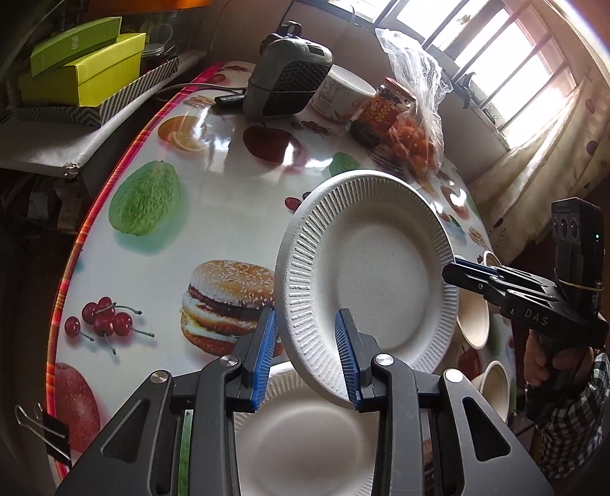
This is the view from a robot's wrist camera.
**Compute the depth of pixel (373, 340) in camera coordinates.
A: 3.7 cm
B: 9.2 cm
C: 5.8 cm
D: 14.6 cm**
B

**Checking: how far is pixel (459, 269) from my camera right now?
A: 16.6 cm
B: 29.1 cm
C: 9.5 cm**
A

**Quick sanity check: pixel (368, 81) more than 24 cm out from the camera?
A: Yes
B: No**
A

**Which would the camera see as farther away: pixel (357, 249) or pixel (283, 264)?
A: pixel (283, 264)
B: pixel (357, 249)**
B

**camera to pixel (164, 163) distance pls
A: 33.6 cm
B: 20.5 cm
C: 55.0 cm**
B

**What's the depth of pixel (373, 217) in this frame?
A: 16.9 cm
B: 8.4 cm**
A

